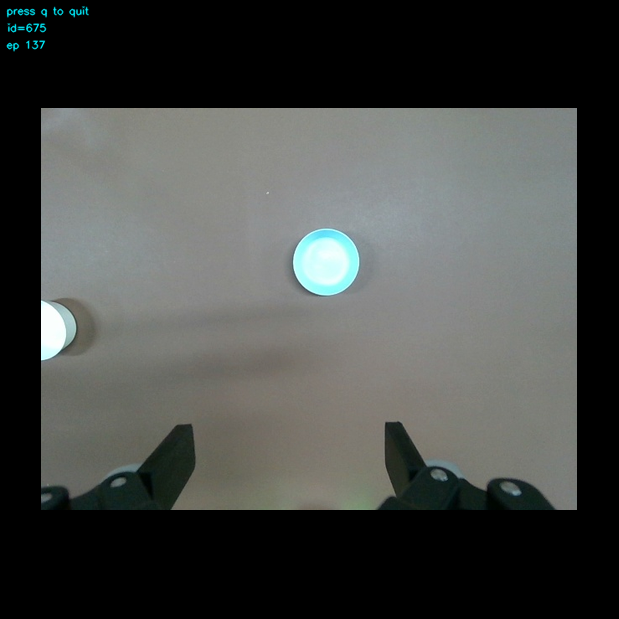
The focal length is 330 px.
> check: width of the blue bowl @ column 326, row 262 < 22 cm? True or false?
true
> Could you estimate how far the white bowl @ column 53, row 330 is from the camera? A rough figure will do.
approximately 61 cm
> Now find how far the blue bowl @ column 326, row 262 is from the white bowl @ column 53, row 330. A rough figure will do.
approximately 53 cm
